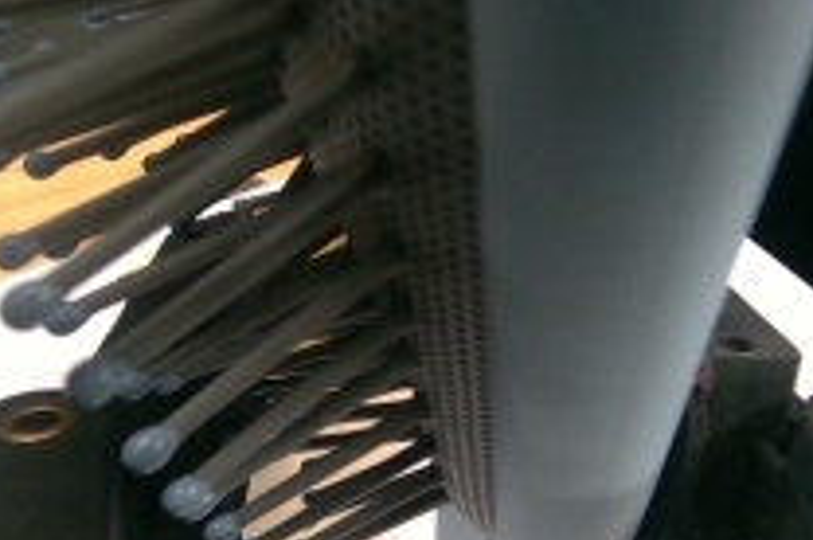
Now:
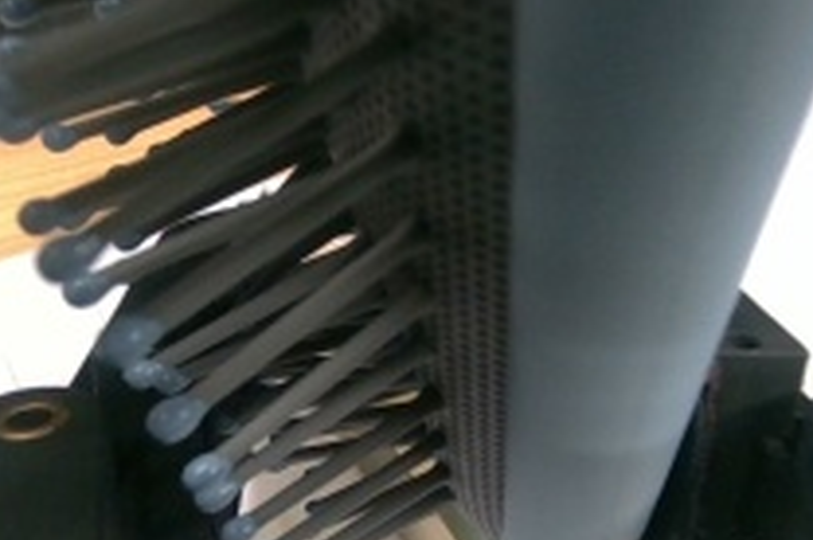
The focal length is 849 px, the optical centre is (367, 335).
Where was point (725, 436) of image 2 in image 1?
on the gripper
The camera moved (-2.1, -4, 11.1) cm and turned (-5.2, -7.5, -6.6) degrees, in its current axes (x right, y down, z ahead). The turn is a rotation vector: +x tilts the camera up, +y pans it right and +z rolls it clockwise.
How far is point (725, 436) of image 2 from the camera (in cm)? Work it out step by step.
In image 1: it moves with the camera, so can't triangulate
Depth by eye: about 8.7 cm
